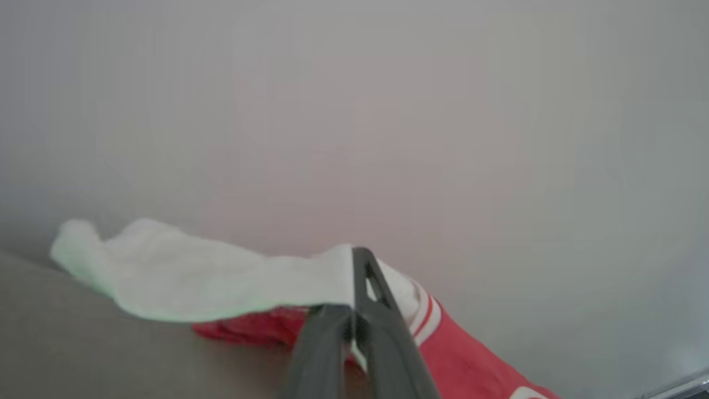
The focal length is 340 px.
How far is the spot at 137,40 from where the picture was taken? 24.0 centimetres
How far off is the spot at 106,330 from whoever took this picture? 22.5 centimetres
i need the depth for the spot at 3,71 23.9 centimetres
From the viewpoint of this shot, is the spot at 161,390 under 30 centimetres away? yes
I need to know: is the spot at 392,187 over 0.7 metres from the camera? no
